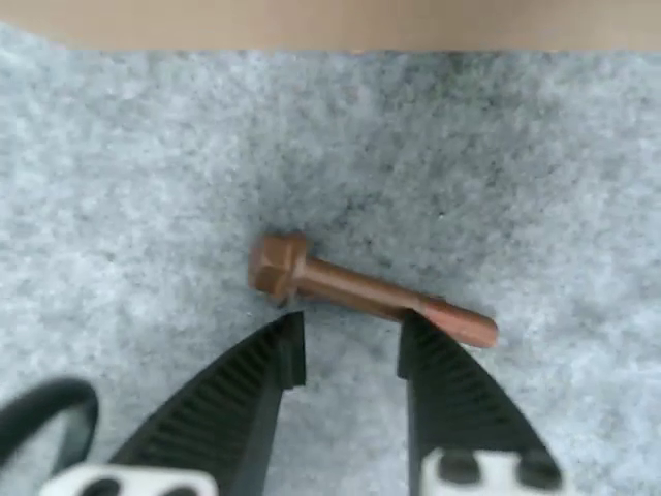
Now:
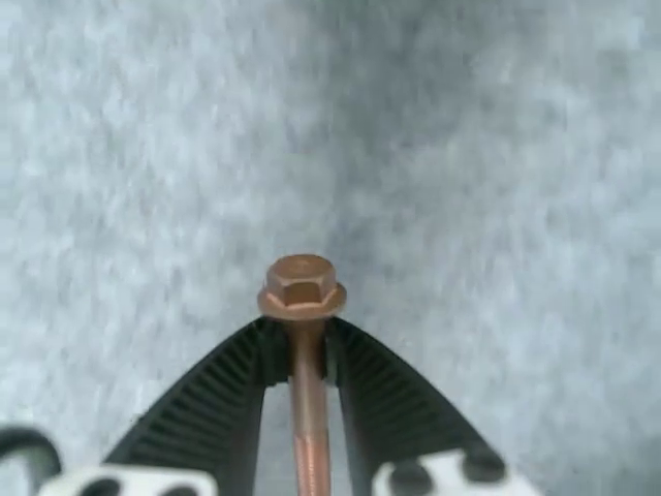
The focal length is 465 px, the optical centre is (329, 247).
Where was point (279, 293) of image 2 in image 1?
moved
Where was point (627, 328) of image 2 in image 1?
out of view
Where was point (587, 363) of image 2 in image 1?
out of view
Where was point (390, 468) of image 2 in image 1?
on the gripper
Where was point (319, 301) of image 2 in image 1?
moved
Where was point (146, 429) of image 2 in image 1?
on the gripper
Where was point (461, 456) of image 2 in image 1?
on the gripper
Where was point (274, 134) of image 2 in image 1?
[94, 322]
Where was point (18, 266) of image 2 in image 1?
out of view
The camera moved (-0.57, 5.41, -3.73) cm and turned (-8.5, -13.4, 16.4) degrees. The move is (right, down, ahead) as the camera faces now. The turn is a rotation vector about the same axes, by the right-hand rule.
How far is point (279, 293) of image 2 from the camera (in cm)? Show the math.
Same point in image 1: it moved, so can't triangulate
Depth ≈ 11.2 cm
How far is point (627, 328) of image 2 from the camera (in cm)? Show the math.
Same point in image 1: out of view, so can't triangulate
Depth ≈ 20.8 cm
